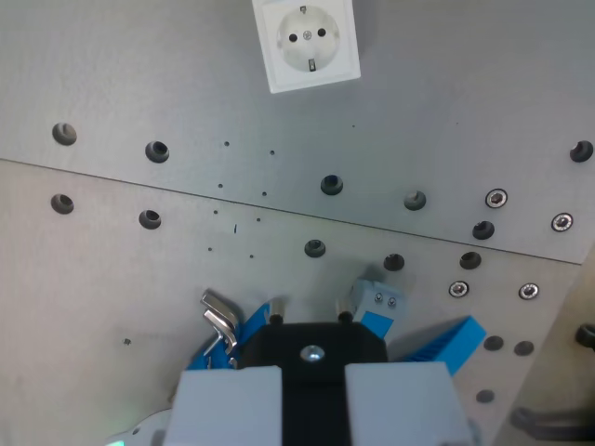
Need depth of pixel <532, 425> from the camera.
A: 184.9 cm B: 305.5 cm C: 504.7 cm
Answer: A: 184.9 cm
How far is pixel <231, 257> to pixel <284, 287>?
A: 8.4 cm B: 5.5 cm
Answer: B: 5.5 cm
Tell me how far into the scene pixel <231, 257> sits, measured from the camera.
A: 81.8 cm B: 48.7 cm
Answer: B: 48.7 cm
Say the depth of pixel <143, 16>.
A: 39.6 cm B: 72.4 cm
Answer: A: 39.6 cm
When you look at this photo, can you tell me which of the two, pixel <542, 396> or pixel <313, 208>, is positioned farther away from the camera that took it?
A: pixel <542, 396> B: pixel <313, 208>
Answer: A: pixel <542, 396>
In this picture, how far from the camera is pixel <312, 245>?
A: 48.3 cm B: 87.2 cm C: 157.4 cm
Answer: A: 48.3 cm
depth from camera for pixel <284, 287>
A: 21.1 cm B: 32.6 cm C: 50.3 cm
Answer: C: 50.3 cm
